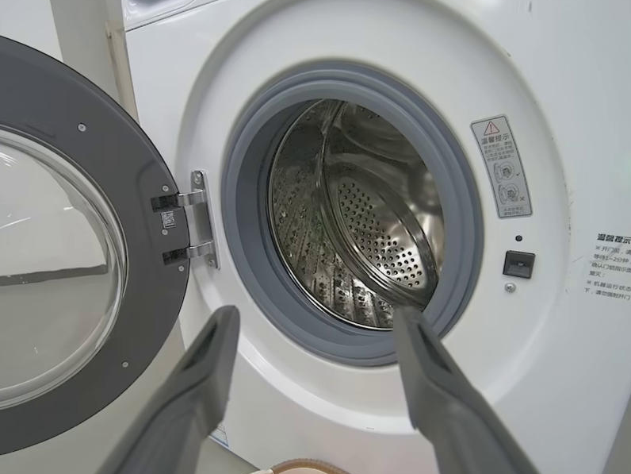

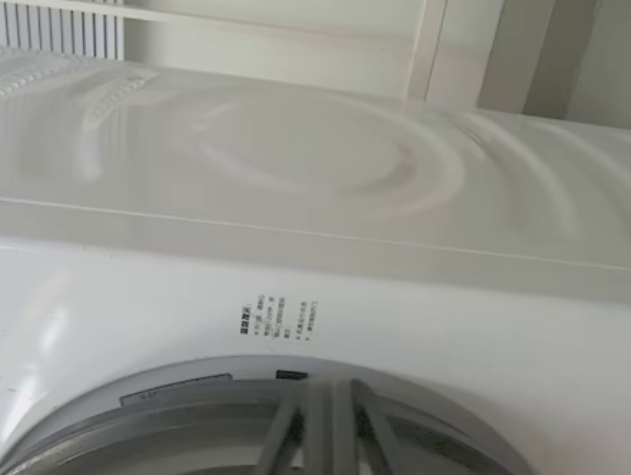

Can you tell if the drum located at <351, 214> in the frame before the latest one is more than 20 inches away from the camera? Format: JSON {"answer": true}
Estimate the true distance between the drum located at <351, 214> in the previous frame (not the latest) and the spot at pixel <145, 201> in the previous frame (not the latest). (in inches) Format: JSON {"answer_in": 18}
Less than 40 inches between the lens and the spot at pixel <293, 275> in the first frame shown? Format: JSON {"answer": true}
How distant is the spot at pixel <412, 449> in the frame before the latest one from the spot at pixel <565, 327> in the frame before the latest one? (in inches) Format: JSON {"answer_in": 9}
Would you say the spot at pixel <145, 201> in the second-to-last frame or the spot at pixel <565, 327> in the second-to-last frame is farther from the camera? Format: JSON {"answer": "spot at pixel <145, 201> in the second-to-last frame"}
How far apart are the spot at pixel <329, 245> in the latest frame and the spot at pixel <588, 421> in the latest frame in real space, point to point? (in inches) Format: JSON {"answer_in": 8}
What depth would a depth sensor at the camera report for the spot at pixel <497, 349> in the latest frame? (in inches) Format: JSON {"answer_in": 17}
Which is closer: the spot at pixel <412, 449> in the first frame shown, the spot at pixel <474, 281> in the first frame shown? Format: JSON {"answer": "spot at pixel <474, 281> in the first frame shown"}
